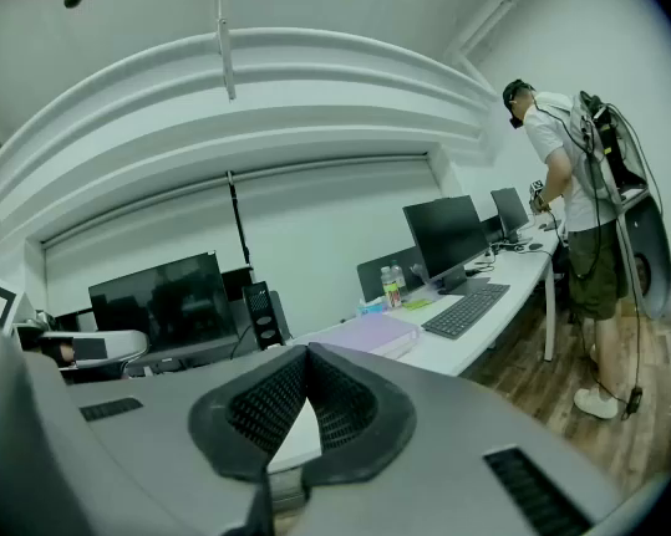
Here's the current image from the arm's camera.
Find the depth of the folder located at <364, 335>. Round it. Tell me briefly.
That's 54 cm.
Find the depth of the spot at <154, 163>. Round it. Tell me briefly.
That's 66 cm.
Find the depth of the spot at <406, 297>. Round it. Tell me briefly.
That's 96 cm.
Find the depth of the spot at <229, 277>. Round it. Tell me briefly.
That's 96 cm.
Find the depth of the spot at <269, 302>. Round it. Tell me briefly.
That's 64 cm.
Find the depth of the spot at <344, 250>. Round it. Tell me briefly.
That's 123 cm.
